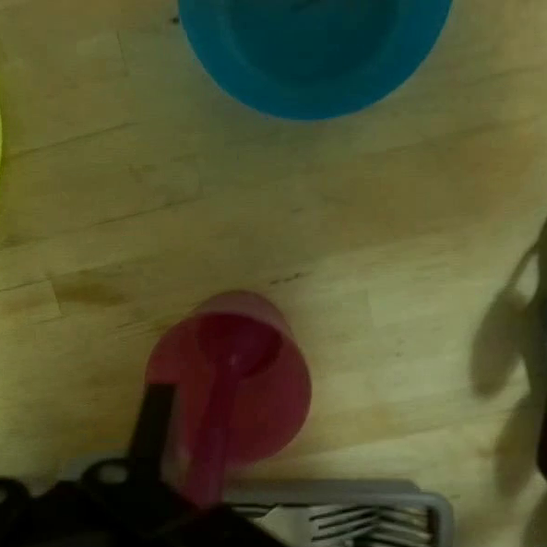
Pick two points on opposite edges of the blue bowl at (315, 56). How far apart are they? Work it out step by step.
Real size ≈ 10.1 cm
Edges: (198, 60), (423, 60)
Apparent size = 423 − 198 = 225 px
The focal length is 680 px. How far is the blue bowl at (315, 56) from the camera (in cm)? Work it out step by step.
Depth = focal length × real size / apparent size = 680 × 10.1 / 225 = 30.5 cm
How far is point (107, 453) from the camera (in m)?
0.42
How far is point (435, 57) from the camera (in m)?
0.34
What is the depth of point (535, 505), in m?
0.40
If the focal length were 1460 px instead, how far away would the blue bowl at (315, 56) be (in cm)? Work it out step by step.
Depth = focal length × real size / apparent size = 1460 × 10.1 / 225 = 65.5 cm
